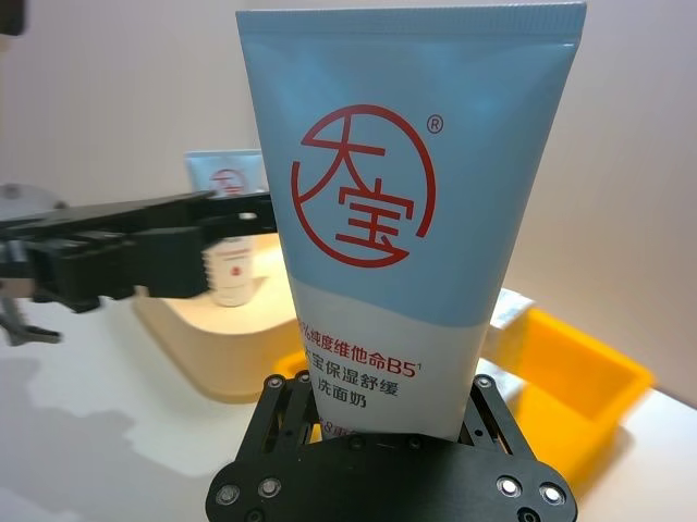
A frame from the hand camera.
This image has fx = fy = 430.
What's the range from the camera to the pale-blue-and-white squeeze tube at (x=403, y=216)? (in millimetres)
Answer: Roughly 90 millimetres from the viewpoint.
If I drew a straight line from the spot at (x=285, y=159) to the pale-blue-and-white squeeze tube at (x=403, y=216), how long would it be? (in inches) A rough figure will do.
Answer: I get 1 inch.
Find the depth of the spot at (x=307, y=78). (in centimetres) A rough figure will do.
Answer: 8 centimetres or so.
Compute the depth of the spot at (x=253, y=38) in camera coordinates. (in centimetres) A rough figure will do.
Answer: It's about 8 centimetres away.
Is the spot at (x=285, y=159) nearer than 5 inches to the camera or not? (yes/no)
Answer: yes
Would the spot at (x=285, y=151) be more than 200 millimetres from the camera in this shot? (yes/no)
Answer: no
